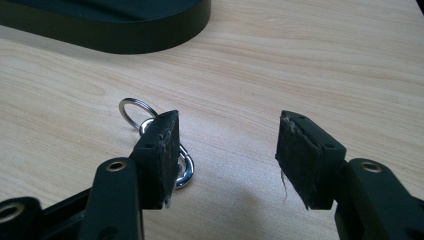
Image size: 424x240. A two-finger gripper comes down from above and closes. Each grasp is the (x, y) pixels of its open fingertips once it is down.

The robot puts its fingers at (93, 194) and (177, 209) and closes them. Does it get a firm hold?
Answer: No

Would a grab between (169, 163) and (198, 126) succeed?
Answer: No

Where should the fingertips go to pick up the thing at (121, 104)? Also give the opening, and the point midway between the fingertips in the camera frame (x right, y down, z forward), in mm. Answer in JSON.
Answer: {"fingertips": [[132, 138], [150, 101]], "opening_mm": 31, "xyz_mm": [-46, -1, 143]}

